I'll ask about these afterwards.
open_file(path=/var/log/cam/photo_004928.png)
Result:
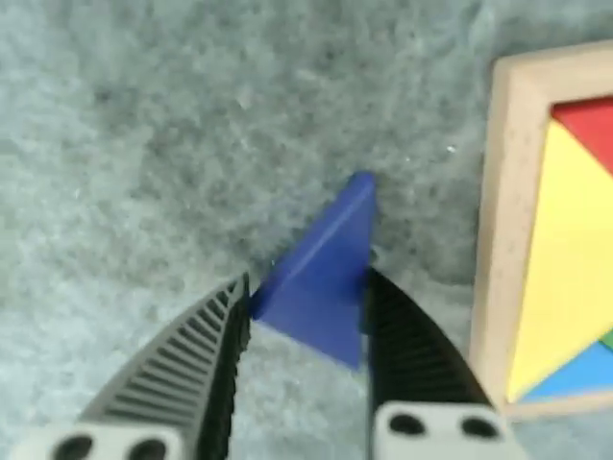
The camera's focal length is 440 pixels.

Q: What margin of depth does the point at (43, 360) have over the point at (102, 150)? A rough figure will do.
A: ~0.04 m
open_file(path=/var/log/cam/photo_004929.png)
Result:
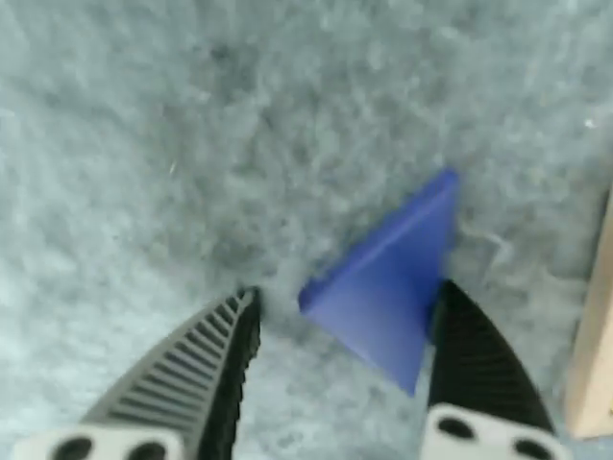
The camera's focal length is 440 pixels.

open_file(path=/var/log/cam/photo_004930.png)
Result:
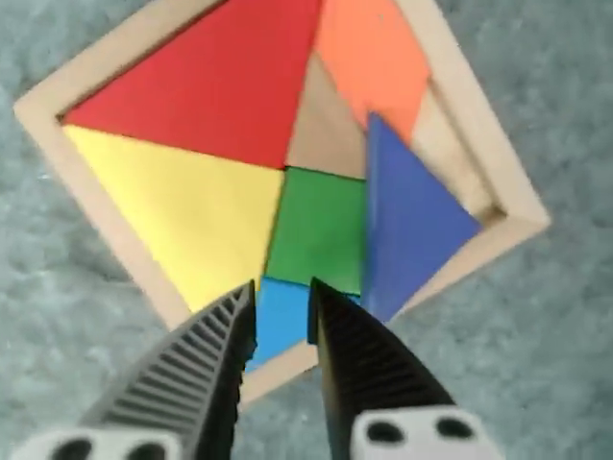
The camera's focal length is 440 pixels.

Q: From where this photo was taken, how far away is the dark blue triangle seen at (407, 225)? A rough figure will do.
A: ~0.13 m
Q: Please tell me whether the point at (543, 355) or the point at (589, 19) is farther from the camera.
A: The point at (543, 355)
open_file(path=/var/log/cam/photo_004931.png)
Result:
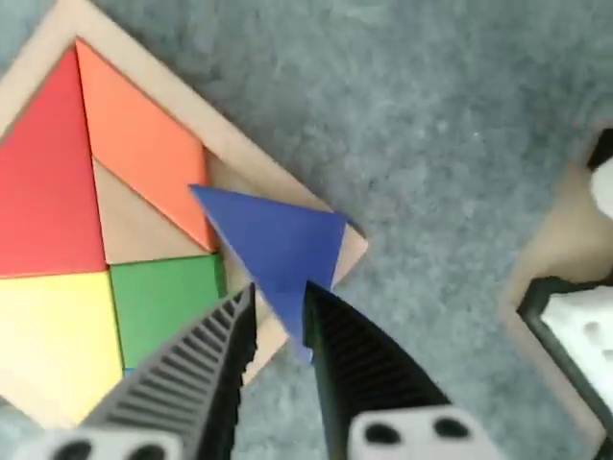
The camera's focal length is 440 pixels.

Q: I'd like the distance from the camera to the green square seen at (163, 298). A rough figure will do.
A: ~0.13 m
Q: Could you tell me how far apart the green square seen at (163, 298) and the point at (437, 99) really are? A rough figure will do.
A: ~0.10 m
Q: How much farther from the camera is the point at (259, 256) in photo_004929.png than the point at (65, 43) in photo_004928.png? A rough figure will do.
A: 0.02 m
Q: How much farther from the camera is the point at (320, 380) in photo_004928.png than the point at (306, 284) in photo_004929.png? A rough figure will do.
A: 0.03 m
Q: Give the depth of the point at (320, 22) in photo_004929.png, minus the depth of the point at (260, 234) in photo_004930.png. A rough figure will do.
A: -0.03 m
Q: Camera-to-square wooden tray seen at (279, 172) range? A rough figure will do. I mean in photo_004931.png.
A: ~0.12 m
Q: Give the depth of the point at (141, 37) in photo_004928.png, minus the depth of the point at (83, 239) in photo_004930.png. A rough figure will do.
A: -0.03 m
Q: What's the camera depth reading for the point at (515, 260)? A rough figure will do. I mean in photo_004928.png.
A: ~0.13 m
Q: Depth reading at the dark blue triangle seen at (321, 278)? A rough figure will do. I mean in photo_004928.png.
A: ~0.12 m
